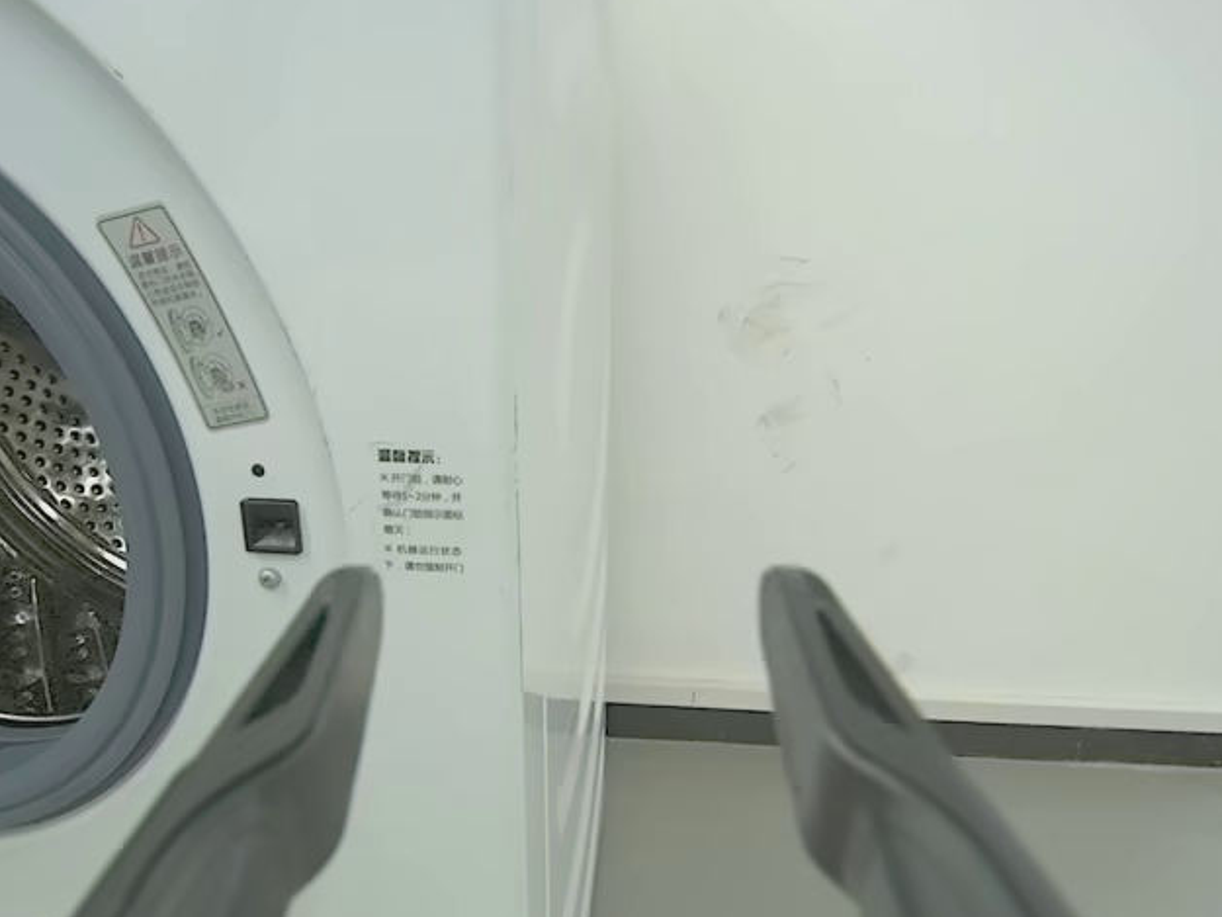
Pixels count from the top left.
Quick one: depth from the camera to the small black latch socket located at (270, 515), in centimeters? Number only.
37.3
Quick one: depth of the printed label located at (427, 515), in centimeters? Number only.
34.4
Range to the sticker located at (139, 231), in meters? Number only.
0.337
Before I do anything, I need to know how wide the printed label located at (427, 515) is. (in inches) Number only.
1.4
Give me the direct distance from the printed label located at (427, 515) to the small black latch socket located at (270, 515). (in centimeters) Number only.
7.1
